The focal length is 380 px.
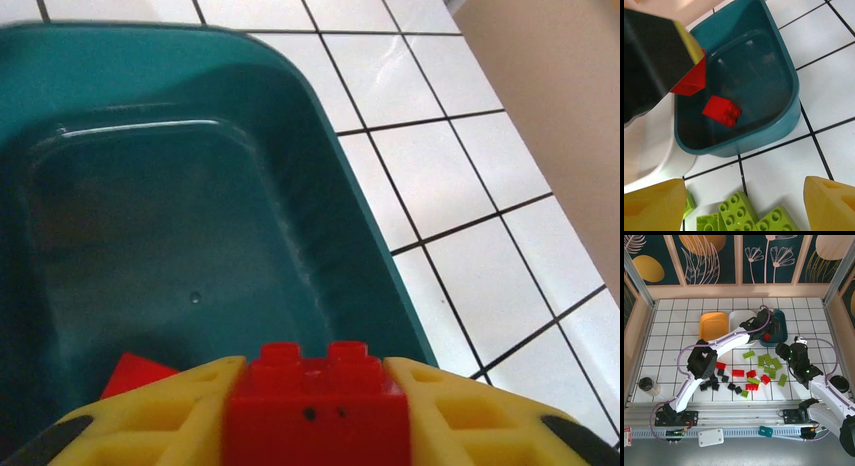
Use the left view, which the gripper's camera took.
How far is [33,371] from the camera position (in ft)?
0.50

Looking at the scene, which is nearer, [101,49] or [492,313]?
[101,49]

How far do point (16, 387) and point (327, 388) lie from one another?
0.430 ft

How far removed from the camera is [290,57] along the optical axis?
305 millimetres

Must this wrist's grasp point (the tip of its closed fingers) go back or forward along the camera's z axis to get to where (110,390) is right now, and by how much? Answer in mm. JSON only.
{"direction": "forward", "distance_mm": 57}

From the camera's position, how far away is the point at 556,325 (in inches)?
12.45

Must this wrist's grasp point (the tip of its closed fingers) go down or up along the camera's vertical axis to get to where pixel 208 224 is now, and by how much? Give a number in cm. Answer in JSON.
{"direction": "up", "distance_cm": 4.0}

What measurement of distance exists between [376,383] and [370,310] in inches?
5.14

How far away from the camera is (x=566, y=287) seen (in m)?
0.34

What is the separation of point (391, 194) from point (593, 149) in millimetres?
270

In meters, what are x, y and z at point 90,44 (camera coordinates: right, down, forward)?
(-0.099, -0.087, 0.172)

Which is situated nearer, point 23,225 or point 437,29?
point 23,225

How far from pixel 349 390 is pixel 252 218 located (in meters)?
0.17

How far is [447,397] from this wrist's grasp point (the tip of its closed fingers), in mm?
34

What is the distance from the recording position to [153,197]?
0.706 ft

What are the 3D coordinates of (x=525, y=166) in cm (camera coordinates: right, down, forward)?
(21.8, -6.9, 38.1)

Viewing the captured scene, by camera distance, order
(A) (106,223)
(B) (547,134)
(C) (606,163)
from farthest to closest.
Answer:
(B) (547,134)
(C) (606,163)
(A) (106,223)

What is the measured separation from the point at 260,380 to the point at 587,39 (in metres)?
0.49

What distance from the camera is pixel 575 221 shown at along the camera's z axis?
0.43 metres

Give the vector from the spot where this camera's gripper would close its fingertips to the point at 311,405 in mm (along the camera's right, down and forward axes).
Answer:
(-1, -4, -26)

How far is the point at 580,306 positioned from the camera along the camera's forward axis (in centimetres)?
33.8

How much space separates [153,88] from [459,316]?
0.25 metres

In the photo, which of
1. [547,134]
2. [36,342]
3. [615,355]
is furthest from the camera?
[547,134]

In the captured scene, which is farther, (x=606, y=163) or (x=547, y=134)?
(x=547, y=134)

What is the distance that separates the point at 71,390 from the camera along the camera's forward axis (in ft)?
0.55

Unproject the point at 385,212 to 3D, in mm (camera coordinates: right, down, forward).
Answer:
(57, -16, 285)

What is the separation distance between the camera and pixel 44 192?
7.60 inches
